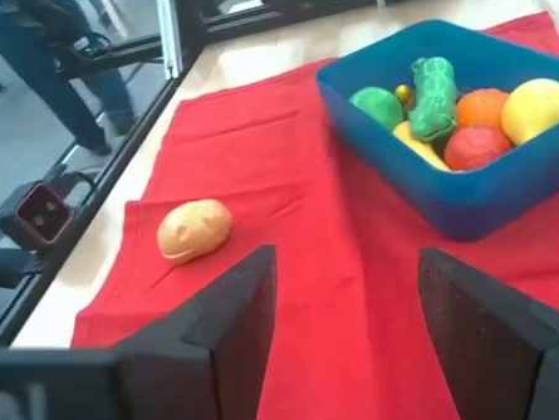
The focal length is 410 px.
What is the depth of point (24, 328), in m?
0.307
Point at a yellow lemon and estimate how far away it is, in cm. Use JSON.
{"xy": [539, 103], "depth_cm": 25.0}
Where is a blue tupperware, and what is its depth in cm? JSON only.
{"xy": [470, 201], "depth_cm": 22.8}
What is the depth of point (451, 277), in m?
0.085
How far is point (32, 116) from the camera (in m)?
3.116
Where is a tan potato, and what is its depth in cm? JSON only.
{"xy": [196, 225], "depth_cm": 29.9}
